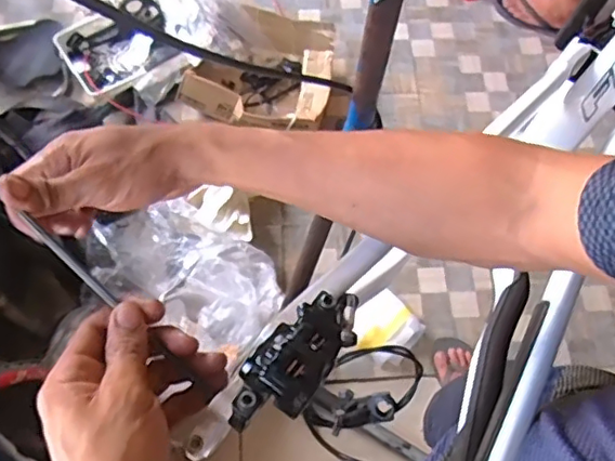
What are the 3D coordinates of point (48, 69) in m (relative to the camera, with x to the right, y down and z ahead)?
(-0.719, -0.447, 1.745)

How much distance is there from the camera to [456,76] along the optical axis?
179.3cm

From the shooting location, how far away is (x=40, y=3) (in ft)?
6.243

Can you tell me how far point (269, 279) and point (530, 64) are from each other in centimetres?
101.8

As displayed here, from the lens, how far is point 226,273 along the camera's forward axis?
140.9 cm

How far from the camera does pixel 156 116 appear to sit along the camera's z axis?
1.701m

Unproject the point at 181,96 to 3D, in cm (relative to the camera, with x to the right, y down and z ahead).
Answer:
(-33.0, -35.1, 163.4)

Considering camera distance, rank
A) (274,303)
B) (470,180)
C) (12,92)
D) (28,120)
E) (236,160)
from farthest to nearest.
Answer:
(12,92) > (28,120) > (274,303) > (236,160) > (470,180)

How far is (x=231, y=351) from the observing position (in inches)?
55.84

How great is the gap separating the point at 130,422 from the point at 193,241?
3.779ft

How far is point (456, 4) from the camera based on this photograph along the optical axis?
1864 millimetres

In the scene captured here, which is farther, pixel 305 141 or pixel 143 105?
pixel 143 105

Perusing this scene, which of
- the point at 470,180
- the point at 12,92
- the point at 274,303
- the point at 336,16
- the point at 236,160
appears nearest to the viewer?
the point at 470,180

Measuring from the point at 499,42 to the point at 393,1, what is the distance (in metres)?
1.241

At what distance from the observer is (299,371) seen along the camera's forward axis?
0.336 metres

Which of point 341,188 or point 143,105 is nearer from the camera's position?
point 341,188

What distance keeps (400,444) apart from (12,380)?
815 mm

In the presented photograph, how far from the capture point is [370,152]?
0.400 m

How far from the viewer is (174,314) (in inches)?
55.52

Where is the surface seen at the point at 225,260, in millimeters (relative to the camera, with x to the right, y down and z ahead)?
(-191, 70, 1465)

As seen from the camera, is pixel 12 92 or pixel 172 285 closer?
pixel 172 285

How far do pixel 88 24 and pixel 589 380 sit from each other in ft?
5.621

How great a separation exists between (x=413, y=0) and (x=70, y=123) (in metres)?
1.082
